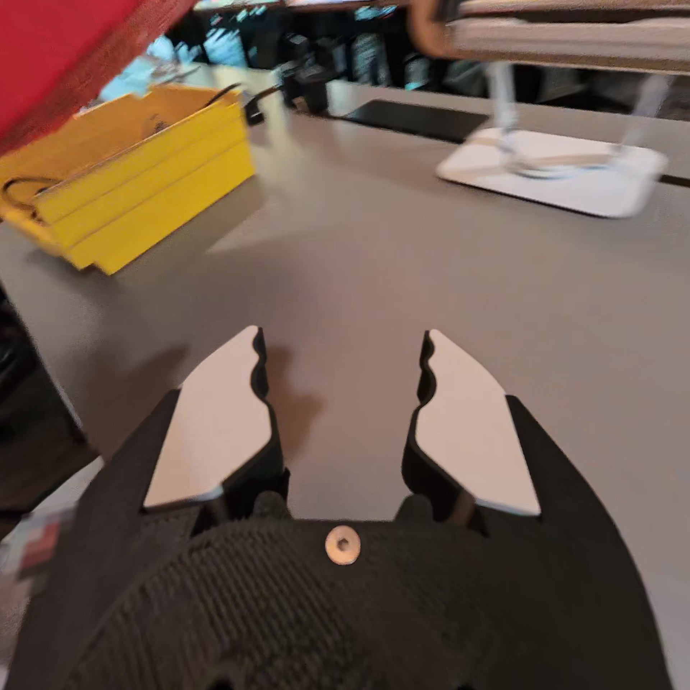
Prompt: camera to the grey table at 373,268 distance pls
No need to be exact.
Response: That's 31 cm.

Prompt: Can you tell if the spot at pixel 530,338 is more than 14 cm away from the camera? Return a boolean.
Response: True

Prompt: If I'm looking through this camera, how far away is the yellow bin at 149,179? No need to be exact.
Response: Roughly 34 cm from the viewpoint.

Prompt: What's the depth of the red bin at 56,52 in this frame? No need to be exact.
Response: Somewhere near 17 cm.

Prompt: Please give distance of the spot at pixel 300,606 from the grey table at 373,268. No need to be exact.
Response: About 30 cm.

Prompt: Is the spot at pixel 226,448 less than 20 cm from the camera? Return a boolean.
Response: True

